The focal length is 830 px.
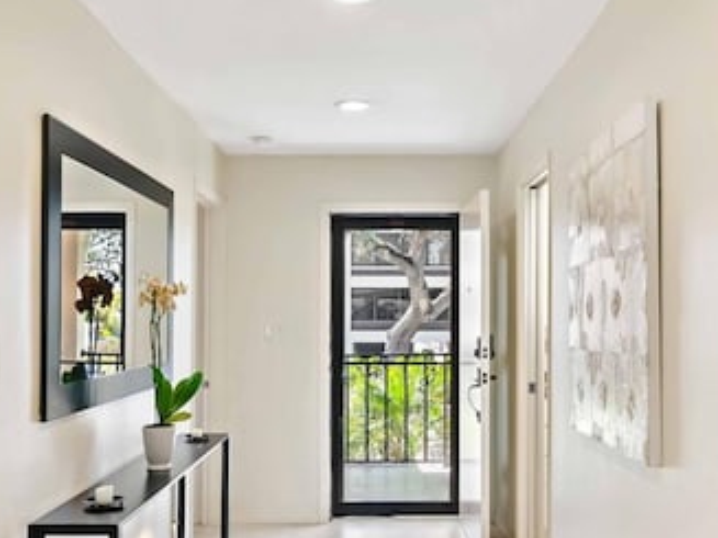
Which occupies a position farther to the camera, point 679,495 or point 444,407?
point 444,407

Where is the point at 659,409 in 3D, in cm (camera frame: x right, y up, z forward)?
(77, -36, 205)

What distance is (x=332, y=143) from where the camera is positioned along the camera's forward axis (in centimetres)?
491

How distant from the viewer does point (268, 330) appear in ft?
17.1

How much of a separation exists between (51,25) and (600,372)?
1963 millimetres

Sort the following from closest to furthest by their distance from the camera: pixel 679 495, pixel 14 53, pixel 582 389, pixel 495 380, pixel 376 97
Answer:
pixel 679 495, pixel 14 53, pixel 582 389, pixel 376 97, pixel 495 380

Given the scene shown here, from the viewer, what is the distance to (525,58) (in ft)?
10.5

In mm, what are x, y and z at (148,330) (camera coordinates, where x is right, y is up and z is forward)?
(-859, -256, 3474)

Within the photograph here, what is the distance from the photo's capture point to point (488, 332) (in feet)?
14.0

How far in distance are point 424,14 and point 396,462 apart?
10.8 feet

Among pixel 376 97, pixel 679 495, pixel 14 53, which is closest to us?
pixel 679 495

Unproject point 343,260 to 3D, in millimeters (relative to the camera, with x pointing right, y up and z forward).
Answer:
(-91, 53, 5368)

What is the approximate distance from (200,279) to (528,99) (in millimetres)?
2366

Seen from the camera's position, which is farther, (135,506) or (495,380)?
(495,380)

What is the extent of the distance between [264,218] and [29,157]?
2.85m

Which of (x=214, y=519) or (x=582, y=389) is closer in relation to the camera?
(x=582, y=389)

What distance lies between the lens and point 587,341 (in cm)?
273

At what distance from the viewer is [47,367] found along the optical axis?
2.44 metres

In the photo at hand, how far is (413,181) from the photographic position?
17.1 ft

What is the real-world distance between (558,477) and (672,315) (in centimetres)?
151

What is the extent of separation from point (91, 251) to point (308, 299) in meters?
2.42

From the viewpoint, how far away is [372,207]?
5.21 metres

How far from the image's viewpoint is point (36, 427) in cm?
242
